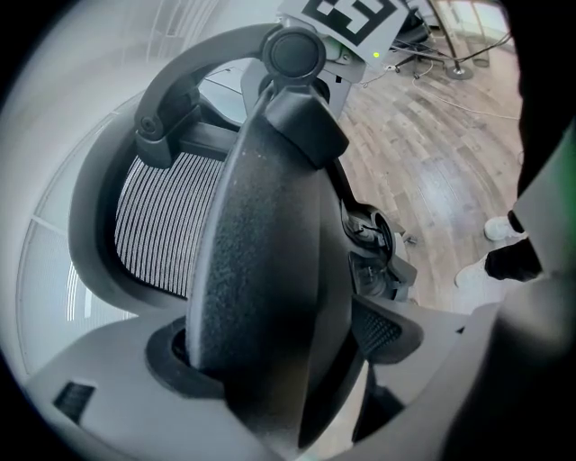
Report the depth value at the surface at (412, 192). about 29.0 in
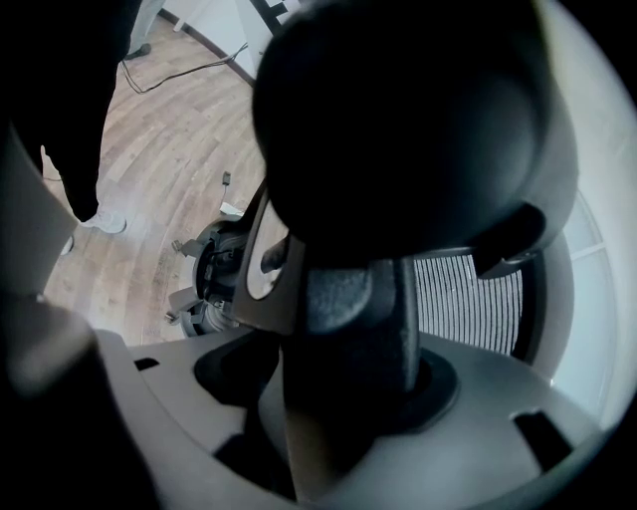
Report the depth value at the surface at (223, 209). about 33.9 in
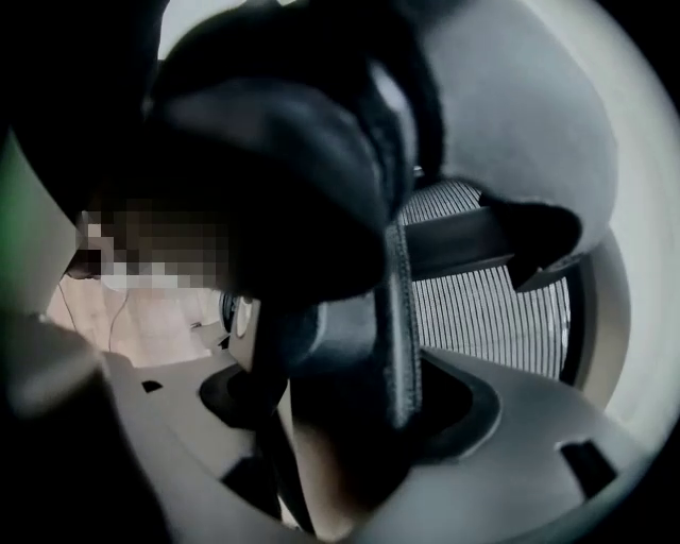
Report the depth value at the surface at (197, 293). about 27.2 in
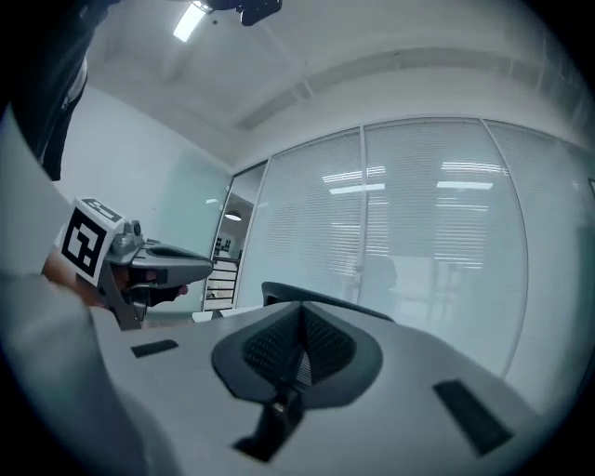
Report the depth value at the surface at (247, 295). about 48.9 in
